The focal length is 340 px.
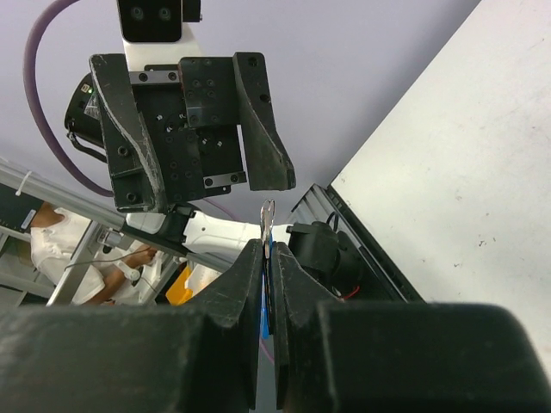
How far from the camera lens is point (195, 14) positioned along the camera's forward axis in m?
0.241

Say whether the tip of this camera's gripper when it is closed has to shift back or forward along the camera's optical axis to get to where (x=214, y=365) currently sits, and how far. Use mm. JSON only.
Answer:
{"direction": "back", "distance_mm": 104}

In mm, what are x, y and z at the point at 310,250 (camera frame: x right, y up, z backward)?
(54, -67, -503)

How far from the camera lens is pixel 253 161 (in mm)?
230

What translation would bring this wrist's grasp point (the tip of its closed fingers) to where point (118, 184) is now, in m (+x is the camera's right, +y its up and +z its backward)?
(-0.096, 0.032, -0.065)

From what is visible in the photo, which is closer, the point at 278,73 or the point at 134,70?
the point at 134,70

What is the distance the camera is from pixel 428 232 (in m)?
0.511

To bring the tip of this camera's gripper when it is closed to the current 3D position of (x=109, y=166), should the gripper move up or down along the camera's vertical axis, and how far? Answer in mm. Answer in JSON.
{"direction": "up", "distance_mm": 43}

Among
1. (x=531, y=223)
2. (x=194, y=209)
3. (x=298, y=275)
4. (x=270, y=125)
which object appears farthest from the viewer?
(x=194, y=209)

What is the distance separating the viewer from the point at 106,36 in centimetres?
57.9

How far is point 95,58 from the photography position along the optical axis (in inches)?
8.06

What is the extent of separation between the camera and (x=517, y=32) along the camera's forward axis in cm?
54.5

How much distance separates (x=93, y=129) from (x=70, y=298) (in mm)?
759

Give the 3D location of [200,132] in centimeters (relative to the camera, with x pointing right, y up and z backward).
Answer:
(-5.4, 5.3, -24.8)

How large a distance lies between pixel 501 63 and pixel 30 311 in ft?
2.252

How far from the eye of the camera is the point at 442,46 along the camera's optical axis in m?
0.722

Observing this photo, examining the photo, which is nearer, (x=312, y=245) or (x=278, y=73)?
(x=312, y=245)

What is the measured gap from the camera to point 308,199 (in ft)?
2.687

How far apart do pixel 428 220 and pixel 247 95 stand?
0.401 m

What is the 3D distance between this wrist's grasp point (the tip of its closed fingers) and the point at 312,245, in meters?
0.363

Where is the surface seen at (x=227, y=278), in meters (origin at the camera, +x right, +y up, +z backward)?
(-0.013, -0.021, -0.099)

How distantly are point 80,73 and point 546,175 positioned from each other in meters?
0.734

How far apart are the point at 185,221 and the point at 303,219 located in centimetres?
30.3

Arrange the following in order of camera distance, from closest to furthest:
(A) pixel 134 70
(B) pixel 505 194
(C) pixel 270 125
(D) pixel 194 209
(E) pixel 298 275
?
(E) pixel 298 275 → (C) pixel 270 125 → (A) pixel 134 70 → (B) pixel 505 194 → (D) pixel 194 209

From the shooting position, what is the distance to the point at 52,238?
131.8cm

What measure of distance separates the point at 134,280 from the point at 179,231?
946 mm

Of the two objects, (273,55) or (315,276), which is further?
(273,55)
